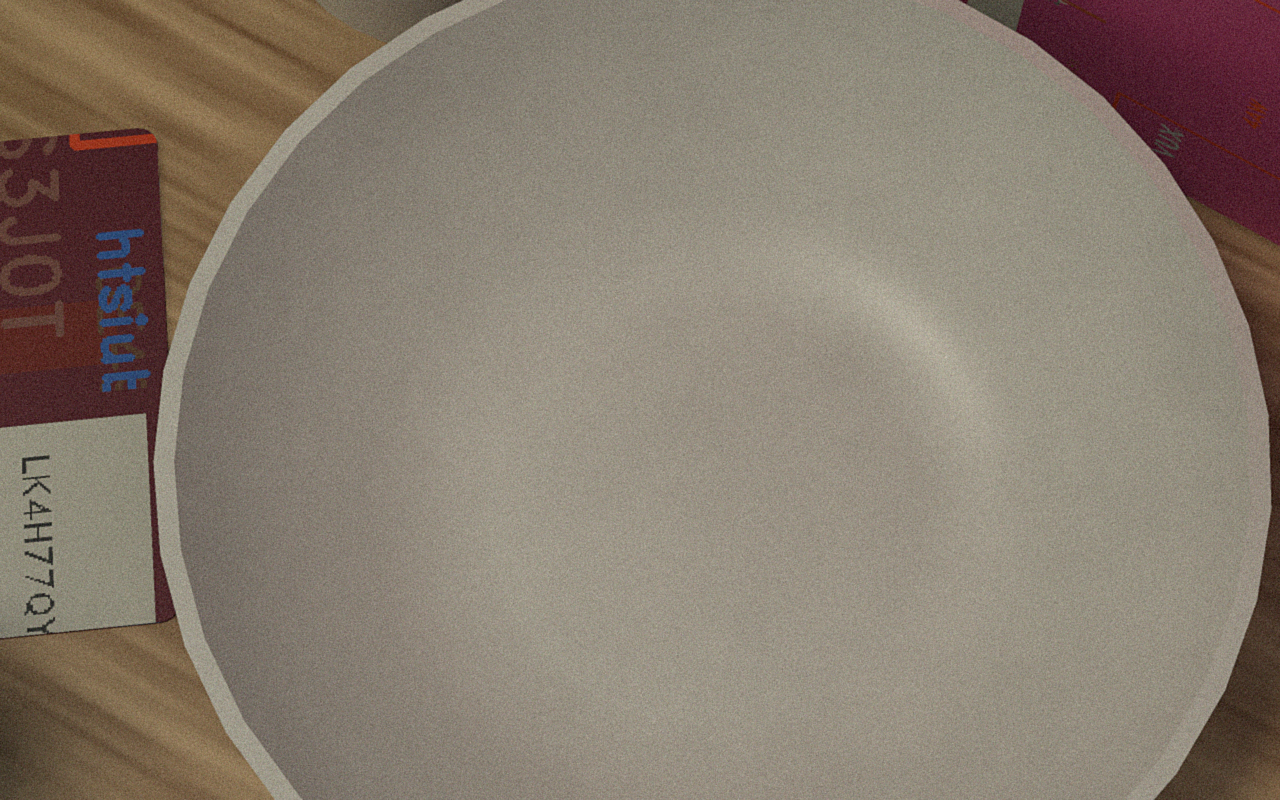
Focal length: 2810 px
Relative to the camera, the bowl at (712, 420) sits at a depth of 0.45 m.
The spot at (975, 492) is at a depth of 0.44 m.
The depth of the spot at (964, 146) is 0.44 m.
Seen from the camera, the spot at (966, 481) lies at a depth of 0.45 m.
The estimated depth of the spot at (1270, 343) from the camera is 0.46 m.
